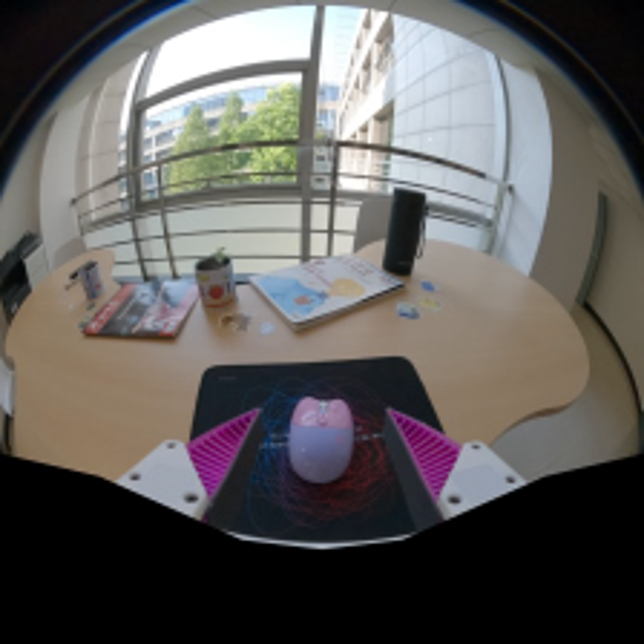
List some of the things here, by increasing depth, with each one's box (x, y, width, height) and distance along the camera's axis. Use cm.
- black mouse pad: [190, 356, 253, 187], 19.4 cm
- pink purple computer mouse: [288, 397, 66, 86], 21.8 cm
- potted plant: [196, 247, 40, 61], 40.1 cm
- small sticker: [259, 322, 17, 14], 40.9 cm
- red magazine: [83, 279, 115, 57], 42.7 cm
- small sticker: [397, 302, 23, 17], 47.9 cm
- white book: [250, 253, 155, 78], 49.0 cm
- small sticker: [417, 296, 23, 14], 50.3 cm
- black cylindrical speaker: [382, 187, 44, 89], 50.7 cm

